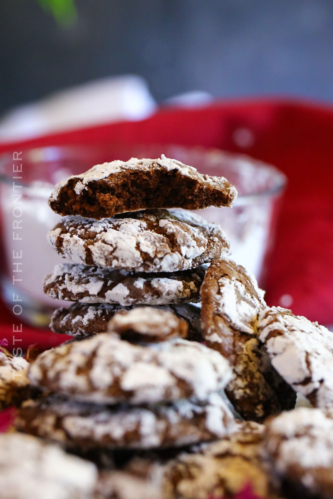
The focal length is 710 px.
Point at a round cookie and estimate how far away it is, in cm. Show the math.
Position in the image: (125, 424)
Endpoints: (15, 422), (232, 424)
Apparent span = √((232 - 15)² + (424 - 422)²) = 217 px
Physical span ≈ 6.4 cm
Depth = focal length × physical span / apparent span = 710 × 6.4 / 217 = 20.9 cm
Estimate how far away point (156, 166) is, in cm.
25.8
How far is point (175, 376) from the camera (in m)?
0.208
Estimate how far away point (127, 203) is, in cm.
26.3
